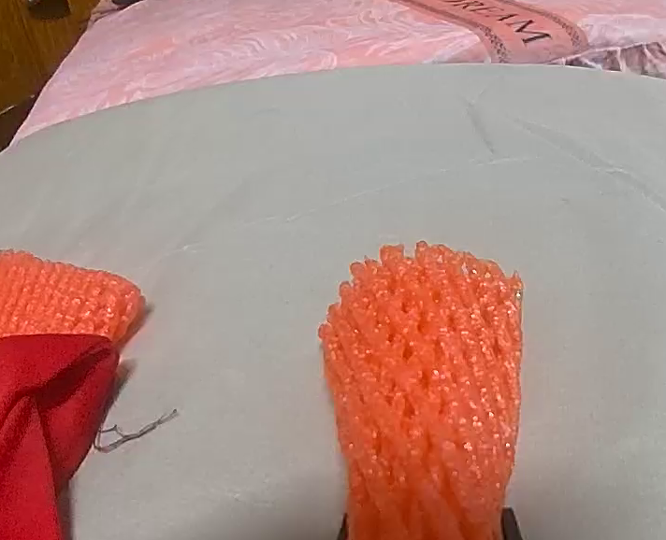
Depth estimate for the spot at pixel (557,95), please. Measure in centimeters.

27.8 cm.

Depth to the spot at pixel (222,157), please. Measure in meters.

0.289 m.

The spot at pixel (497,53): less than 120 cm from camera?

Yes.

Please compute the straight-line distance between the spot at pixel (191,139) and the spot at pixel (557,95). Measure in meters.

0.200 m.

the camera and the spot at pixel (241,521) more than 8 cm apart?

Yes.

